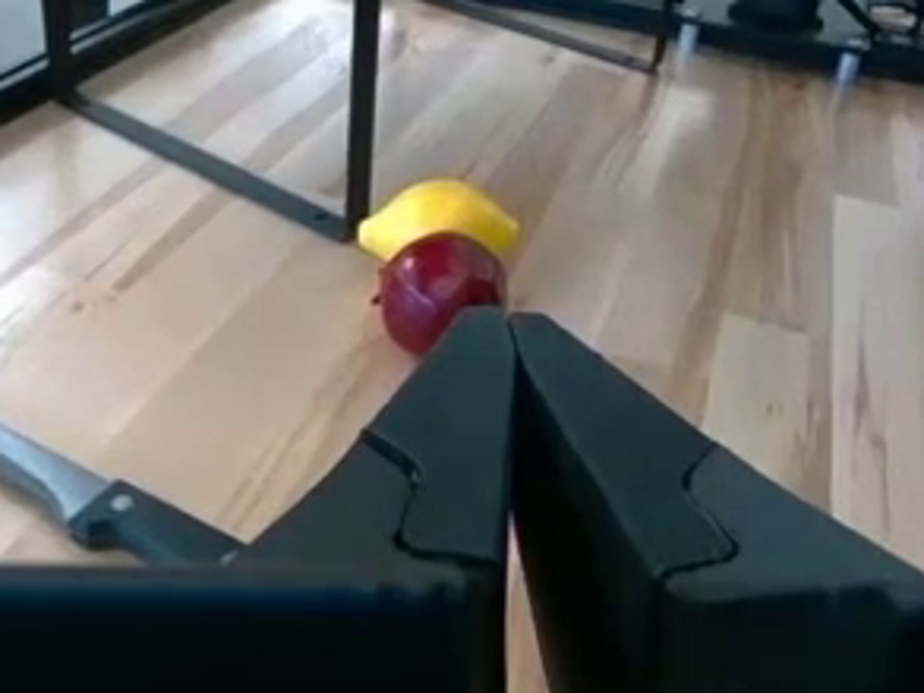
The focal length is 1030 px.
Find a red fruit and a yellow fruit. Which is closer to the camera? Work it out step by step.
Red fruit: pixel (446, 272), depth ≈ 37.0 cm
Yellow fruit: pixel (439, 206), depth ≈ 41.8 cm
Compare the depths: 37.0 < 41.8
Closer: red fruit
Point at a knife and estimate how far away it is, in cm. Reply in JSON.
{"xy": [118, 518], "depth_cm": 29.1}
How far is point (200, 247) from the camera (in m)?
0.444
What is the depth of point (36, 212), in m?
0.457
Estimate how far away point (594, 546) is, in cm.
6.9
